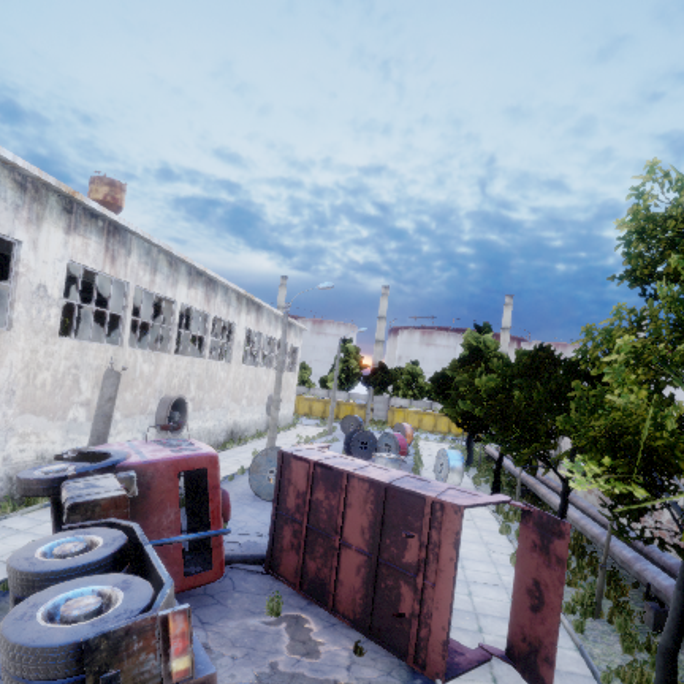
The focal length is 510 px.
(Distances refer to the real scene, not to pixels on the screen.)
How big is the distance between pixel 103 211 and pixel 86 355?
5.10 m

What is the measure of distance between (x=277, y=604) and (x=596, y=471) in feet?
22.7

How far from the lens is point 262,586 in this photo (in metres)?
11.5

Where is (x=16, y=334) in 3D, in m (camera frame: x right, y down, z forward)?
(-9.62, -0.14, 14.90)

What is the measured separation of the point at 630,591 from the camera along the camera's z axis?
46.5 feet

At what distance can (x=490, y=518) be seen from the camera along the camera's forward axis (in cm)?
2105

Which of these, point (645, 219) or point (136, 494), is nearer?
point (645, 219)

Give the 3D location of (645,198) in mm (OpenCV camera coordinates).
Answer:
(5552, -2572, 9587)

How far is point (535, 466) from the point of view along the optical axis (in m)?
15.5

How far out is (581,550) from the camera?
655 inches

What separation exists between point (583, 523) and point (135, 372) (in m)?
18.3

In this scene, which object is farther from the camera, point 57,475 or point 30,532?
point 30,532

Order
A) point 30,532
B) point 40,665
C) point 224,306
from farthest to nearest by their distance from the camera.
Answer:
1. point 224,306
2. point 30,532
3. point 40,665

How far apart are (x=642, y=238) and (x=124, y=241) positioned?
1758cm

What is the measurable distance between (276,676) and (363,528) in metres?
3.14

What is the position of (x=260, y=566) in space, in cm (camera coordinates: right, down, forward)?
(-212, 587, 1273)

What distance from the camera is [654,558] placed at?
551 inches

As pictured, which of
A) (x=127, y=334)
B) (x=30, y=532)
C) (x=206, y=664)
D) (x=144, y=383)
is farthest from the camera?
(x=144, y=383)

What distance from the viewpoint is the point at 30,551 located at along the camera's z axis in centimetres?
570

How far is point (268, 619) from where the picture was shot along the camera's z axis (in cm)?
996

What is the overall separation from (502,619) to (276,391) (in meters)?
18.1

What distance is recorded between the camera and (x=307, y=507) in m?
11.5

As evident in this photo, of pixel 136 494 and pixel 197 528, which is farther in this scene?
pixel 197 528
